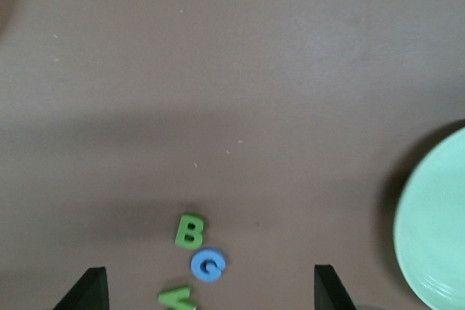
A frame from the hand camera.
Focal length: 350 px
Which direction, right or left, do you sweep the green letter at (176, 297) to get it closer to the gripper, as the camera sees it?
(a) right (b) left
(a) right
Which way should the light green plate at (459, 217) slide to reach the nearer side edge of the photo, left or right?
(a) left (b) right
(b) right
